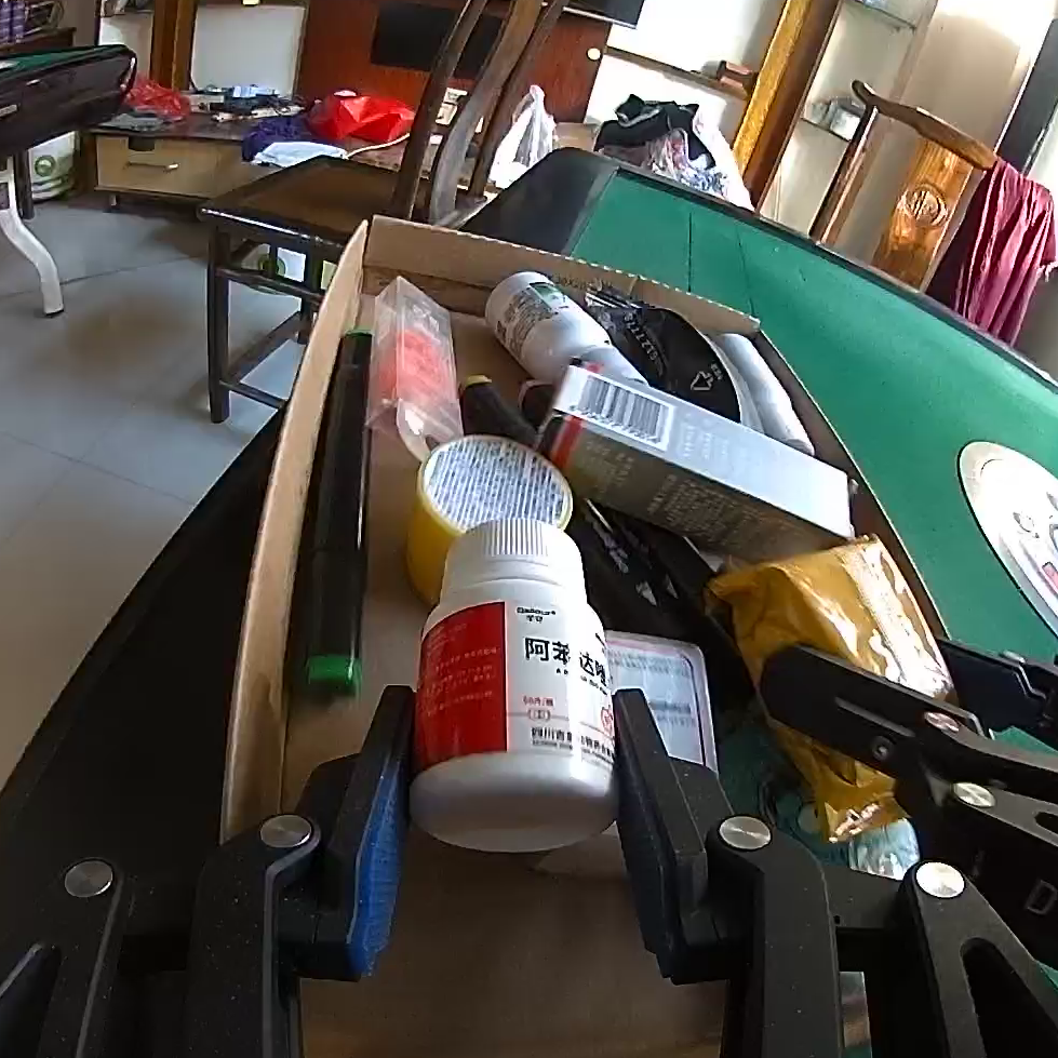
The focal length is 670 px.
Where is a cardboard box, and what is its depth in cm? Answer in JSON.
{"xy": [646, 452], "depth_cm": 17.2}
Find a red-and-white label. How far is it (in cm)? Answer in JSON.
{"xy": [514, 677], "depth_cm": 9.9}
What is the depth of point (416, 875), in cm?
13.3
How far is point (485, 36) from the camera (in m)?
1.731
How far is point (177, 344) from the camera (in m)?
1.468
